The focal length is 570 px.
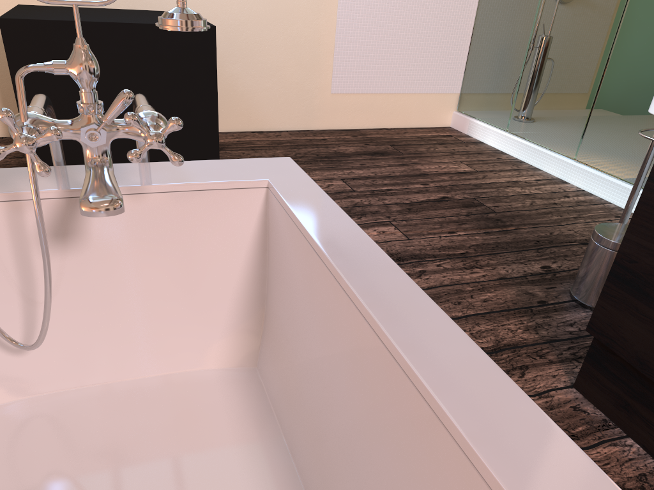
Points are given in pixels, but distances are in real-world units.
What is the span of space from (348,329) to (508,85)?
3.61m

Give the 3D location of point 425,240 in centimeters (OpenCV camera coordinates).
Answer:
(44, -12, 251)

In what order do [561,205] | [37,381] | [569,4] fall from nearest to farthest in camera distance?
1. [37,381]
2. [561,205]
3. [569,4]

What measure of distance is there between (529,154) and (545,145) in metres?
0.14

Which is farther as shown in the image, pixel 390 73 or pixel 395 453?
pixel 390 73

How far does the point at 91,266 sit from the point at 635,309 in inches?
48.6

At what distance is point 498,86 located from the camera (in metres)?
3.98

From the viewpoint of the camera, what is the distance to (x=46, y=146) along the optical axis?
2587 millimetres

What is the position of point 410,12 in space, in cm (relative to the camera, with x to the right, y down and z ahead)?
(59, -180, 399)

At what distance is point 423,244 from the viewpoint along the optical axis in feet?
8.11

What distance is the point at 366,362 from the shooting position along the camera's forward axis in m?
0.70

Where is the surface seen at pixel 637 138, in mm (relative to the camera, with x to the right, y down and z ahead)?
(1623, -678, 2962)

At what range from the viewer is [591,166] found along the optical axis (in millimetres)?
3263

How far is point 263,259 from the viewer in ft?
3.74

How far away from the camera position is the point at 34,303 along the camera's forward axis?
3.33 ft

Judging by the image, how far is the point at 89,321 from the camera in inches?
41.7

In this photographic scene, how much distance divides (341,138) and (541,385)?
271 cm

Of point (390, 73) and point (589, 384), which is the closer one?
point (589, 384)

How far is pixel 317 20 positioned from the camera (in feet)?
12.5

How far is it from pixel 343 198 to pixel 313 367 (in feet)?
6.80

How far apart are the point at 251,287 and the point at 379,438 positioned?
0.53 meters

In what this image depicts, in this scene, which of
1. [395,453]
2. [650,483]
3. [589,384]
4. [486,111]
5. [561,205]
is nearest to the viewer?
[395,453]

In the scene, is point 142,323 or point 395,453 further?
point 142,323
